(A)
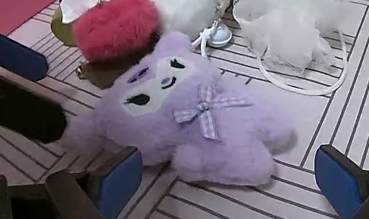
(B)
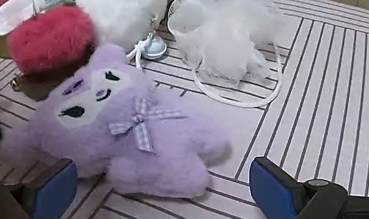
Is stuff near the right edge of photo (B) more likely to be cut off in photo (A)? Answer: yes
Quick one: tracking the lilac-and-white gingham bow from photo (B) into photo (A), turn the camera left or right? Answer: right
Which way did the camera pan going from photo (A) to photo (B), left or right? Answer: right
